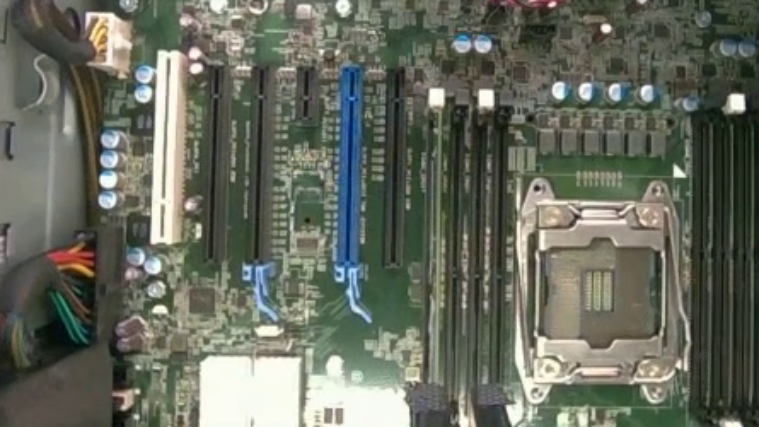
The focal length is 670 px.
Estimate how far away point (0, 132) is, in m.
0.249
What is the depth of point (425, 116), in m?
0.315
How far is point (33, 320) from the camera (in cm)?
25.7
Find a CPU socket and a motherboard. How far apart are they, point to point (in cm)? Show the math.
CPU socket: pixel (602, 320), depth ≈ 31.1 cm
Motherboard: pixel (382, 187), depth ≈ 31.4 cm
Gap in the image plane ≈ 11.9 cm
Depth gap = 31.4 - 31.1 = 0.3 cm
Straight-line distance = sqrt(gap in the image plane^2 + depth gap^2) = sqrt(11.9^2 + 0.3^2) = 11.9 cm
